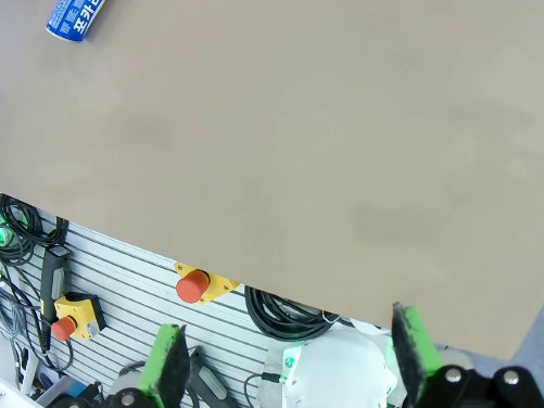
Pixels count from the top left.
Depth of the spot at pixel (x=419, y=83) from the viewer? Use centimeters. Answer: 32.8 centimeters or so.
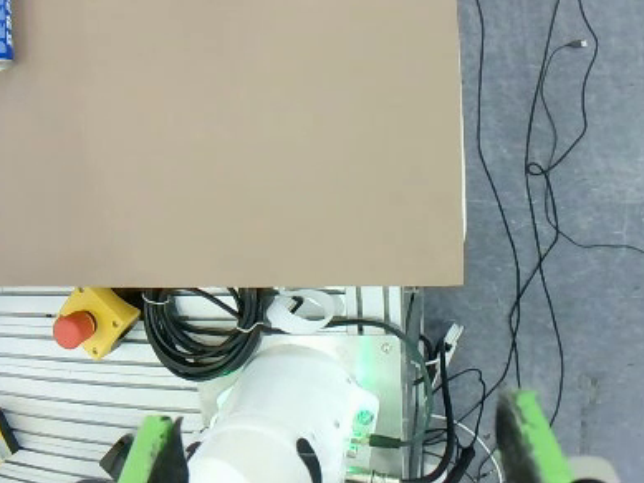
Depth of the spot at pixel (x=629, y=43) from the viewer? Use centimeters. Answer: 117.9 centimeters or so.
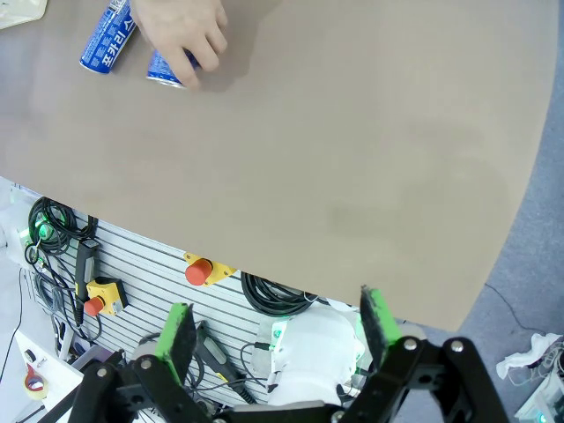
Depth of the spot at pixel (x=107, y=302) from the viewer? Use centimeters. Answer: 63.8 centimeters or so.
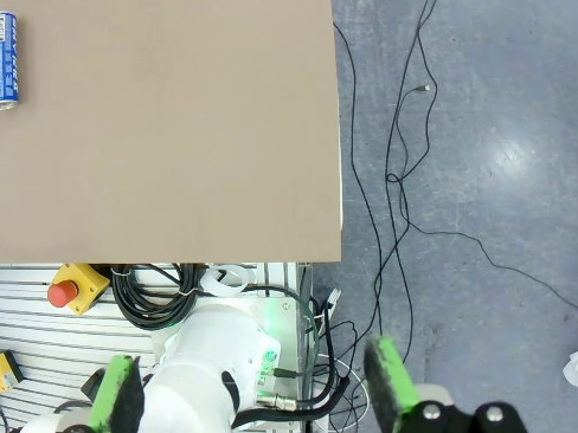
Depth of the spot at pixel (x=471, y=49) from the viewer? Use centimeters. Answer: 124.0 centimeters or so.
